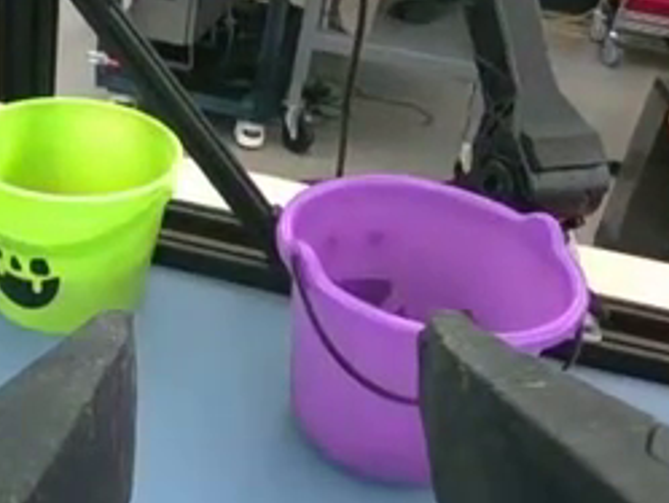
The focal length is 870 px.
**Question:** Estimate depth: point (302, 176).
Options: 1.71m | 2.74m | 1.07m | 0.67m
**Answer:** 2.74m

**Question:** Next, the distance between point (589, 1) and point (264, 117).
Options: 3.09m | 2.10m
**Answer:** 2.10m

**Question:** depth of point (664, 227)
Options: 1.47m | 2.29m | 3.56m
**Answer:** 2.29m

**Question:** Depth reading at point (627, 127)?
Options: 3.47m | 0.92m | 0.47m | 1.79m
**Answer:** 3.47m

**Question:** Could you estimate how far point (33, 170) is from the camera?
Options: 0.60m | 1.63m | 0.99m
**Answer:** 0.60m

**Question:** what's the real distance point (627, 127) to point (664, 227)
Options: 4.92m | 2.51m | 1.28m
**Answer:** 1.28m

